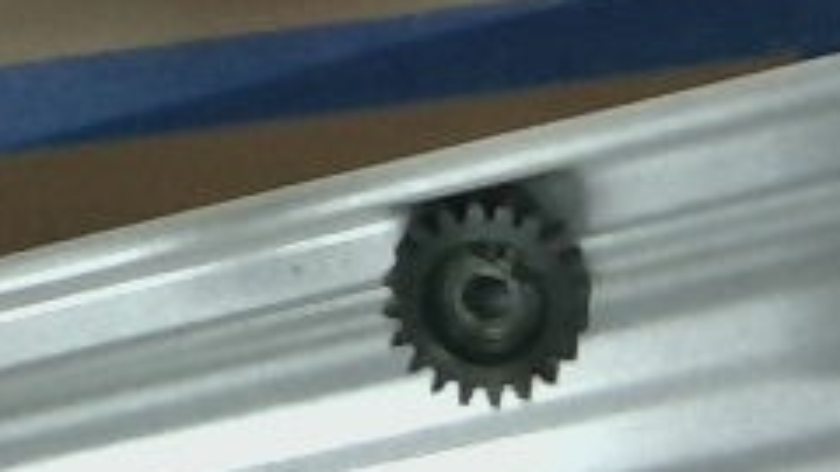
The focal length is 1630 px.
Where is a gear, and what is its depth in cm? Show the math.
Location: (488, 277)
Edges: (465, 196), (508, 387)
Apparent size = √((508 - 465)² + (387 - 196)²) = 196 px
Real size ≈ 2.0 cm
Depth = focal length × real size / apparent size = 1630 × 2.0 / 196 = 16.6 cm
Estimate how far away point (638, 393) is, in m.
0.178
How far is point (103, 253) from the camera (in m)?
0.181
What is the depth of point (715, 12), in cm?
17.1
